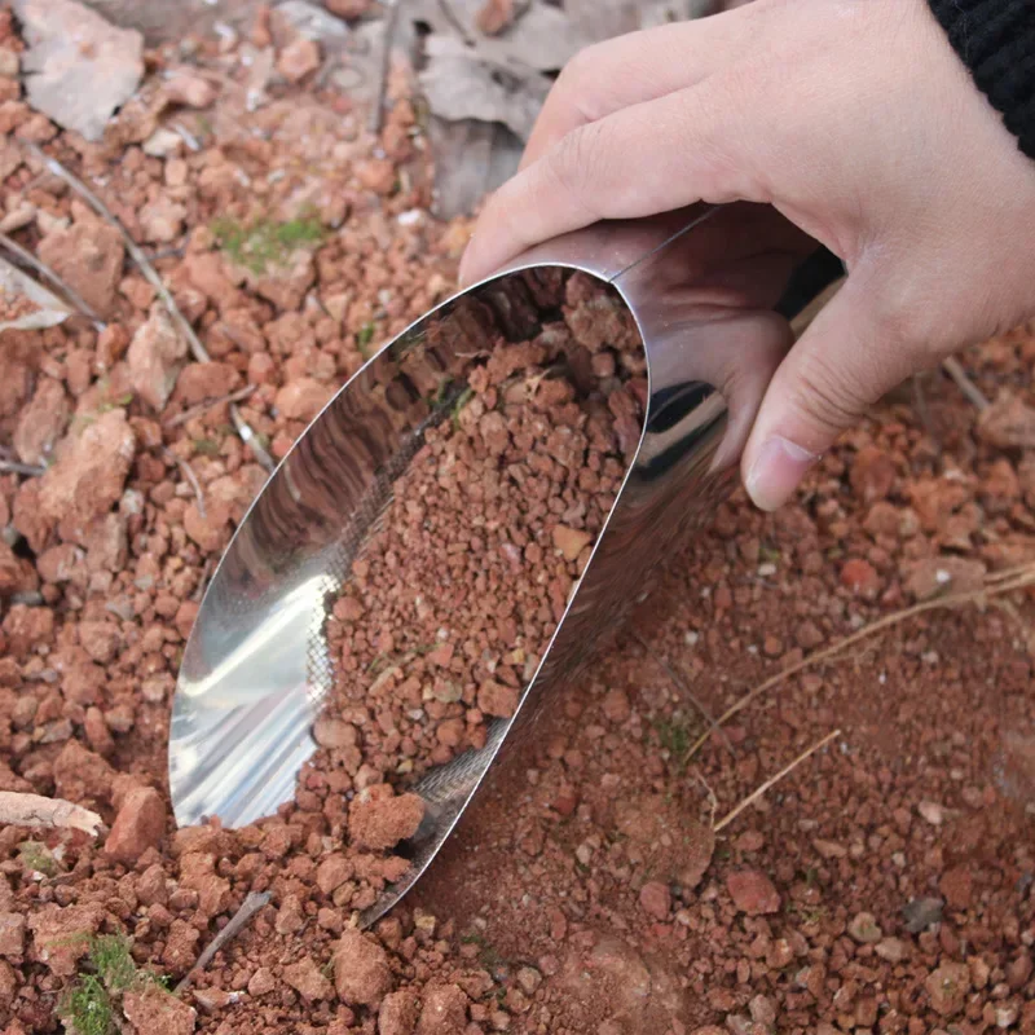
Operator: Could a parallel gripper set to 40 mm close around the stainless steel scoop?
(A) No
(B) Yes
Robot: (A) No
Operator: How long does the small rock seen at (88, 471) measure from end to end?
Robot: 31 mm
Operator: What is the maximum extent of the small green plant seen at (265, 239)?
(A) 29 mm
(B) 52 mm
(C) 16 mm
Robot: (A) 29 mm
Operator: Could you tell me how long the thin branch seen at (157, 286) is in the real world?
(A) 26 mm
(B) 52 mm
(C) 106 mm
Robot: (C) 106 mm
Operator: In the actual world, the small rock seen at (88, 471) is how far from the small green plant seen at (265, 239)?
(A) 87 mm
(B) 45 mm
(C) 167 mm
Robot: (A) 87 mm
